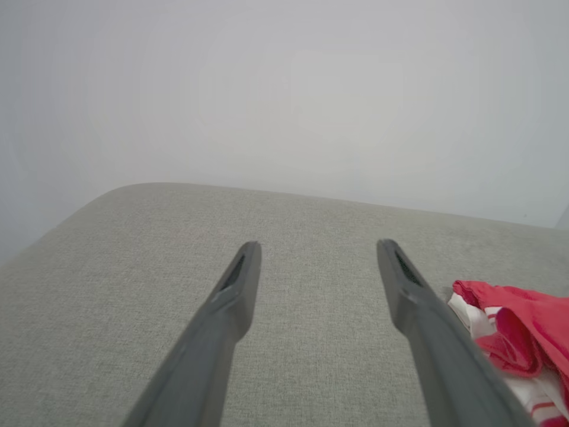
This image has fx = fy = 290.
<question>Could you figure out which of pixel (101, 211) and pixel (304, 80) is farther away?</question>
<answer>Pixel (304, 80) sits farther back.</answer>
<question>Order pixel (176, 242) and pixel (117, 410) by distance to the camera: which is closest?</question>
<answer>That would be pixel (117, 410).</answer>
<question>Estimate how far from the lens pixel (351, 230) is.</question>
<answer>Maybe 36.3 centimetres.</answer>
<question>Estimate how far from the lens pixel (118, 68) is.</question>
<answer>Maybe 50.9 centimetres.</answer>
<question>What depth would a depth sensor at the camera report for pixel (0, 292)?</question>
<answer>Looks like 29.9 centimetres.</answer>
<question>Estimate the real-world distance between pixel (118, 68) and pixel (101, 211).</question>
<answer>Approximately 25.8 centimetres.</answer>
